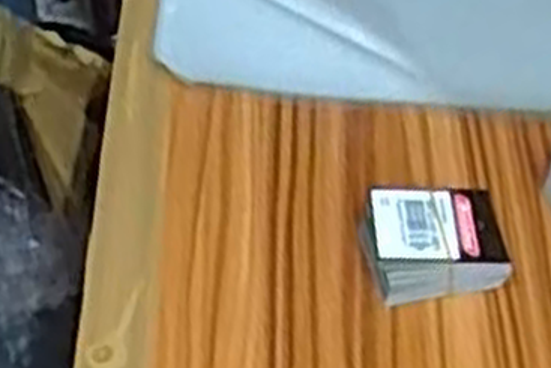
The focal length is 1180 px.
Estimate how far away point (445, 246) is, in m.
0.475
